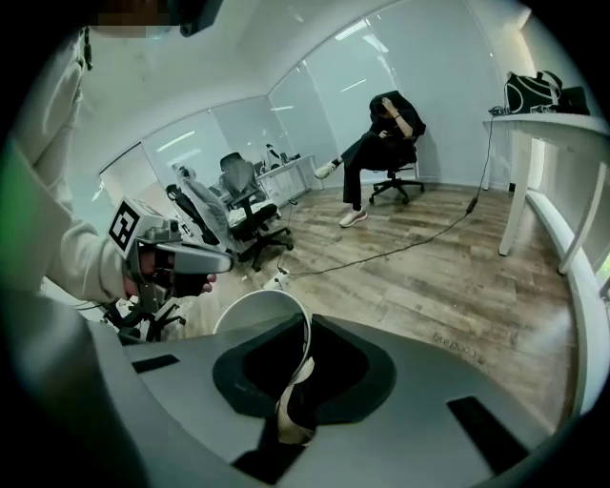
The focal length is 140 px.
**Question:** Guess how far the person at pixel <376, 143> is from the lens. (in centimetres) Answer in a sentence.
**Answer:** The person at pixel <376, 143> is at a depth of 89.4 cm.

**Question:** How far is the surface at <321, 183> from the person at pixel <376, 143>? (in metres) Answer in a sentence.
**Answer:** A straight line from the surface at <321, 183> to the person at pixel <376, 143> would be 1.986 m long.

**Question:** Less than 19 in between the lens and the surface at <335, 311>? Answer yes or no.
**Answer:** no

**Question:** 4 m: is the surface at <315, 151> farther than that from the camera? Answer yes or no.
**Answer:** no

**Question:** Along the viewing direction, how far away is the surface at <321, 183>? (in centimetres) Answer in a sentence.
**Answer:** The surface at <321, 183> is at a depth of 279.2 cm.

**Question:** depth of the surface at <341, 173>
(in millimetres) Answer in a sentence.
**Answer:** The surface at <341, 173> appears at a camera distance of 2331 mm.

